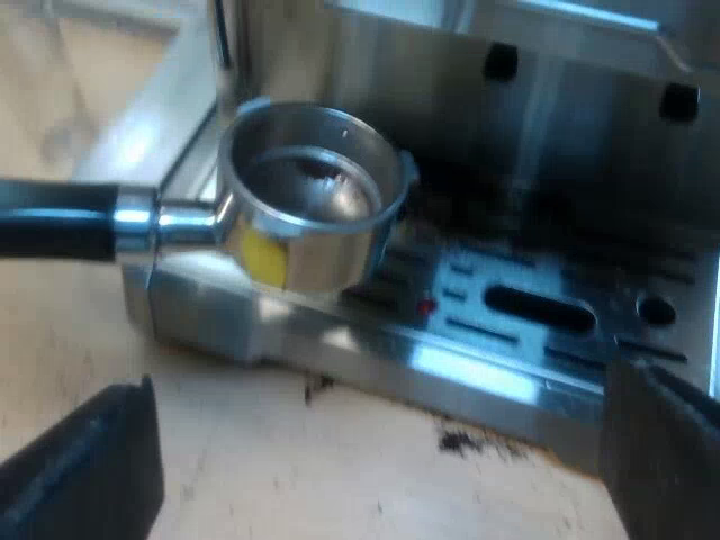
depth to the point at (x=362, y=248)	21.2 centimetres
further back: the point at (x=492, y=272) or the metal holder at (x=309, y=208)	the point at (x=492, y=272)
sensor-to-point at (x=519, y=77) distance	34.3 centimetres
